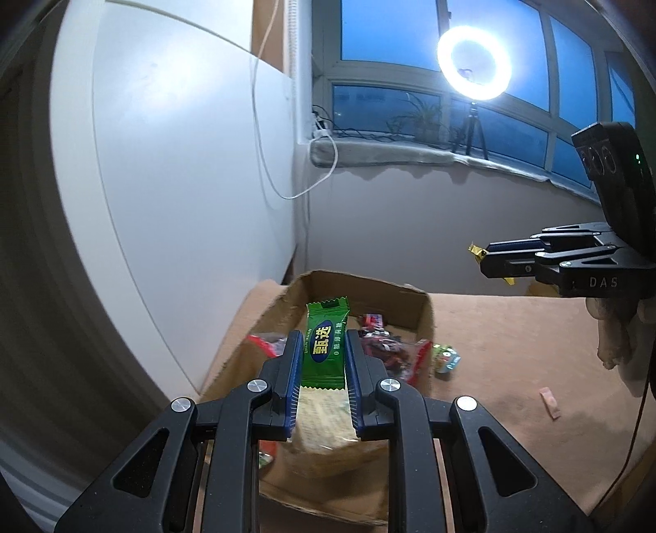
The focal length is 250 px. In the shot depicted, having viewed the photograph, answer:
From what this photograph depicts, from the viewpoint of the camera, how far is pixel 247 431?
0.058 m

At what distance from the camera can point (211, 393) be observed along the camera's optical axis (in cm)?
18.1

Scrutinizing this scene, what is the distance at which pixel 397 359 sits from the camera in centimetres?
22.0

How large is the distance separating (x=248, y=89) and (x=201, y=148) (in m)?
0.173

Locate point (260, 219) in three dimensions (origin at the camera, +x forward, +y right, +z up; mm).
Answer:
(454, -117, 100)

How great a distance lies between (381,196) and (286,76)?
17.20 inches

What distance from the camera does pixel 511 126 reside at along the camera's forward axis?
1.056 m

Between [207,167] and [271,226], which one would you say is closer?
[207,167]

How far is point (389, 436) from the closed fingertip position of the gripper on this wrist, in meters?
0.070

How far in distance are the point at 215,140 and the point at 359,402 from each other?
0.307 m

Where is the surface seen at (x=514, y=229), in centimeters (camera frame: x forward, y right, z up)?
(69.5, 67.3, 15.2)

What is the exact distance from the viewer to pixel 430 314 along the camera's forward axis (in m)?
0.259

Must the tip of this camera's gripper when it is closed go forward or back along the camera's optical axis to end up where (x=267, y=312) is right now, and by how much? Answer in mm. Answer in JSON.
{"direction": "forward", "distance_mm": 133}

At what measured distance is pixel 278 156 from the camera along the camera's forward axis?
0.521 m

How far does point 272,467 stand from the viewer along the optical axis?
0.559ft

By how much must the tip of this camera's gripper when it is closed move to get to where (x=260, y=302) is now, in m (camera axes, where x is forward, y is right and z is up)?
(0.264, -0.100, -0.012)

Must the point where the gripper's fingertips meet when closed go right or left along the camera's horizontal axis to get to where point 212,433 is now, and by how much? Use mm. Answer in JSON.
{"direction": "left", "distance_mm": 35}

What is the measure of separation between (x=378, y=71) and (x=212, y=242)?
4.478 ft

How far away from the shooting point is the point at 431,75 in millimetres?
989

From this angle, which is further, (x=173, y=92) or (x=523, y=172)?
(x=523, y=172)

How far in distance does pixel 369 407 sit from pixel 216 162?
0.306 metres

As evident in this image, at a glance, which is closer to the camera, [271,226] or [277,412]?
[277,412]

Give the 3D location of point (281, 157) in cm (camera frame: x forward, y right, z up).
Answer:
(55.0, -9.8, 27.5)

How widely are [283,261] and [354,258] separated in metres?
0.271

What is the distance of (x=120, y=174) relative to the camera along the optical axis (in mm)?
129

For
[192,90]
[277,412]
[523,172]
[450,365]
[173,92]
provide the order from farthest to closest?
[523,172], [450,365], [192,90], [173,92], [277,412]

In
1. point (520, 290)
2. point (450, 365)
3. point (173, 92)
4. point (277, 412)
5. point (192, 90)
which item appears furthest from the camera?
point (520, 290)
